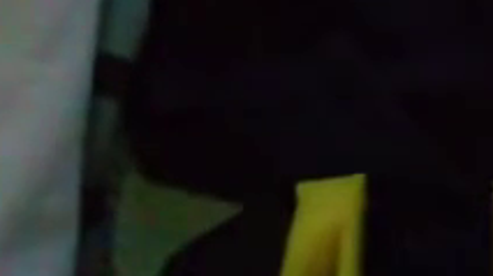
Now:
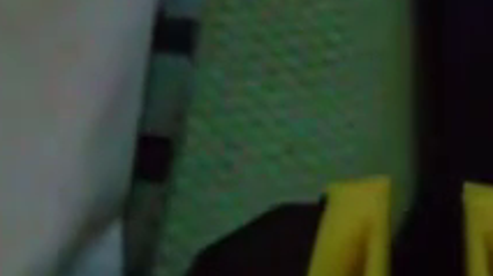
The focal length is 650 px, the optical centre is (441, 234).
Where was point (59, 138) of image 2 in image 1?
[17, 56]
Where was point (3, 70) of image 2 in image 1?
out of view
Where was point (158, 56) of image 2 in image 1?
out of view
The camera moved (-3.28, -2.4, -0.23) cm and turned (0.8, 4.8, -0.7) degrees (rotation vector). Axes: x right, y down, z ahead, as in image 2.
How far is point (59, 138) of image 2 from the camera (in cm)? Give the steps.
In image 1: (17, 56)
Lens distortion: too large to triangulate
Estimated depth ≈ 14.6 cm
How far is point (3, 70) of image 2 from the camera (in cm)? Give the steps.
In image 1: out of view, so can't triangulate
Estimated depth ≈ 13.7 cm
